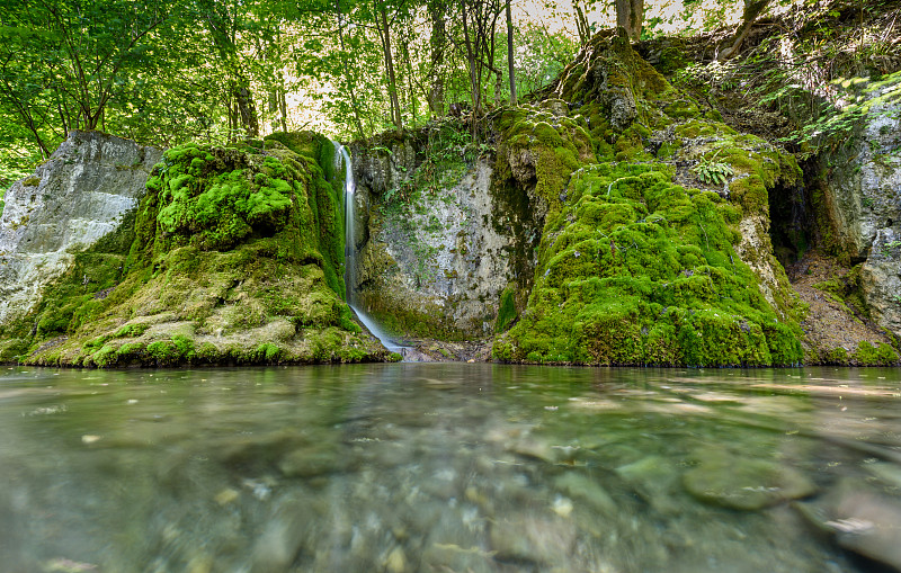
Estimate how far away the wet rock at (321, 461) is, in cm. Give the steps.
Opposite edges: (278, 467), (353, 455)
Actual size ≈ 25.2 cm
Apparent size = √((353 − 278)² + (467 − 455)²) = 76 px
Focal length ≈ 370 px
Depth = focal length × actual size / apparent size = 370 × 25.2 / 76 = 122.7 cm
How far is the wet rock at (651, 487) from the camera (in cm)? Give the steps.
Opposite edges: (626, 464), (676, 512)
Actual size ≈ 20.3 cm
Apparent size = √((676 − 626)² + (512 − 464)²) = 69 px
Depth = focal length × actual size / apparent size = 370 × 20.3 / 69 = 108.9 cm
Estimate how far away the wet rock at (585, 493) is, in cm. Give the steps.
Opposite edges: (554, 480), (617, 511)
Actual size ≈ 19.3 cm
Apparent size = √((617 − 554)² + (511 − 480)²) = 70 px
Depth = focal length × actual size / apparent size = 370 × 19.3 / 70 = 102.0 cm
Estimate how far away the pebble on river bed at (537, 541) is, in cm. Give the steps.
Opposite edges: (488, 535), (575, 540)
Actual size ≈ 19.5 cm
Apparent size = √((575 − 488)² + (540 − 535)²) = 87 px
Depth = focal length × actual size / apparent size = 370 × 19.5 / 87 = 82.9 cm
